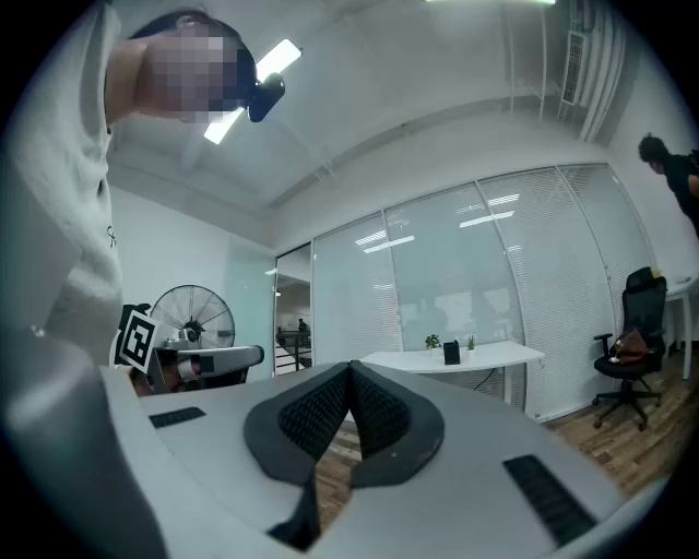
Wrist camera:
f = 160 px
* **range to the surface at [411, 153]:** 1.78 meters
* **distance from camera to the surface at [427, 164]:** 1.64 meters
* **dist the surface at [360, 256] to the surface at [493, 311]:** 1.42 meters
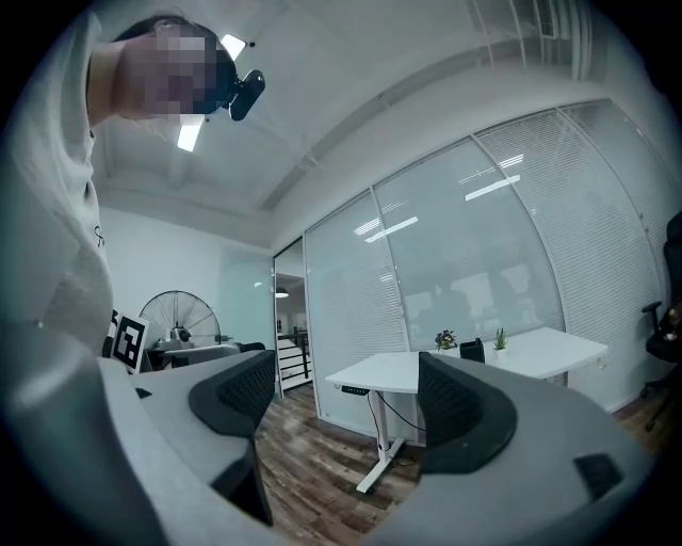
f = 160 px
* **range to the surface at [412, 147]:** 1.26 meters
* **distance from camera to the surface at [218, 170]:** 1.94 meters
* **dist the surface at [351, 347] to the surface at [457, 151]:** 1.96 meters
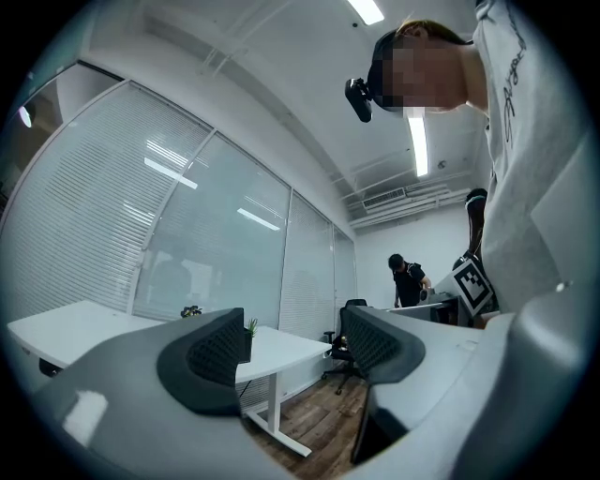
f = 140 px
* **range to the surface at [276, 258]:** 1.32 meters
* **distance from camera to the surface at [363, 361]:** 0.06 meters
* **dist the surface at [276, 258] to the surface at [353, 211]:** 2.90 meters
